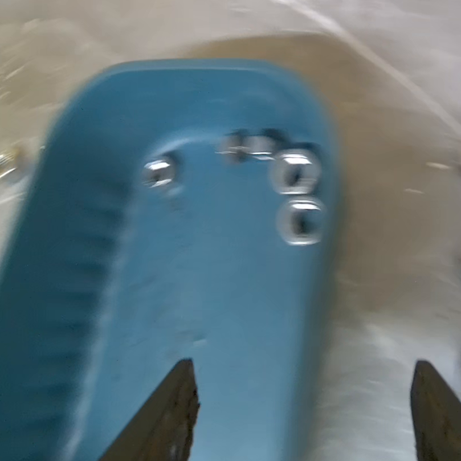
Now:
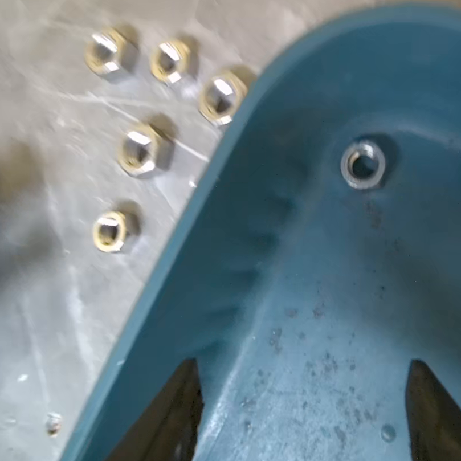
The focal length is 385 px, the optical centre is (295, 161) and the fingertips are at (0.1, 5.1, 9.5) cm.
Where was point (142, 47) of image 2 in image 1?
[30, 153]
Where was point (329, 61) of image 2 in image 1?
[93, 110]
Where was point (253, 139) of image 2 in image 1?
[55, 169]
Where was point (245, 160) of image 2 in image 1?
[55, 180]
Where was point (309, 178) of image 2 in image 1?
[128, 193]
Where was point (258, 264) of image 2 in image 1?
[102, 260]
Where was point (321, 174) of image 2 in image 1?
[137, 189]
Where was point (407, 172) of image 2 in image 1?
[190, 168]
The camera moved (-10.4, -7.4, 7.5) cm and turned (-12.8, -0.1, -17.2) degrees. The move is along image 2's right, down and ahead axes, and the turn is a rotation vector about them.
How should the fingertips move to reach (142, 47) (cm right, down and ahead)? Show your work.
Match in image 1: (30, 153)
Lens distortion: small
Corrected for the turn = (30, 153) rotated by (12.8, 0.1, 17.2) degrees = (45, -17)
Shift in x = 45 - 142 = -97 px
Pixels from centre = 45 - 295 = -250 px
Depth = (focal length * move right - pixels from centre * move ahead) / shift = (385 * (-10.4) - (-250) * 7.5) / (-97) = (-4004 - (-1875)) / (-97) = -2129 / (-97) = 21.9 cm
Right of the camera ≈ -8.8 cm
Down from the camera ≈ -6.1 cm
Offset = (right, down, depth) - fingertips = (-8.8, -6.1, 21.9) - (0.1, 5.1, 9.5) = (-8.9, -11.2, 12.4) cm
Between the fingers? no
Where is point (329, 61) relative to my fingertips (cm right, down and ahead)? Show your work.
Match in image 1: (93, 110)
Lens distortion: small
Corrected for the turn = (93, 110) rotated by (12.8, 0.1, 17.2) degrees = (118, -44)
Shift in x = 118 - 329 = -211 px
Pixels from centre = 118 - 295 = -177 px
Depth = (focal length * move right - pixels from centre * move ahead) / shift = (385 * (-10.4) - (-177) * 7.5) / (-211) = (-4004 - (-1327.5)) / (-211) = -2676.5 / (-211) = 12.7 cm
Right of the camera ≈ 1.1 cm
Down from the camera ≈ -3.1 cm
Offset = (right, down, depth) - fingertips = (1.1, -3.1, 12.7) - (0.1, 5.1, 9.5) = (1.0, -8.2, 3.2) cm
Between the fingers? no
